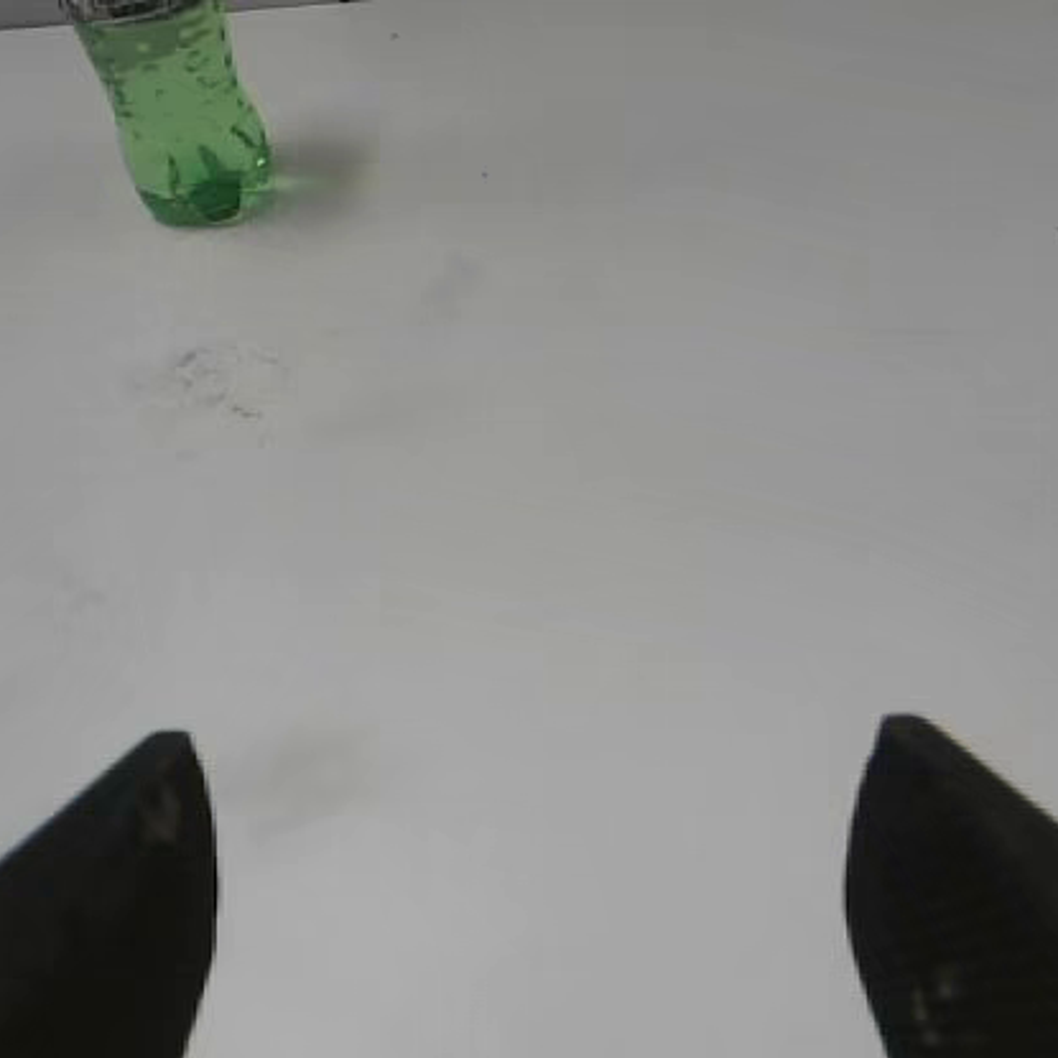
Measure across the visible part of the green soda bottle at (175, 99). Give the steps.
True span ≈ 5.1 cm
Opposite edges: (117, 123), (236, 75)
Span in the image = √((236 - 117)² + (123 - 75)²) = 128 px
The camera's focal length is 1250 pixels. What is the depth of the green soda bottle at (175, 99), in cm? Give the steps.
Distance from the camera = focal length × true span / span in the image = 1250 × 5.1 / 128 = 49.8 cm
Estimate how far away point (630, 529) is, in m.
0.43
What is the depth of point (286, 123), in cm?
57.6
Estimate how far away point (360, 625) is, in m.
0.41
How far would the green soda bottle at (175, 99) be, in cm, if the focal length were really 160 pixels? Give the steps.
Distance from the camera = focal length × true span / span in the image = 160 × 5.1 / 128 = 6.4 cm
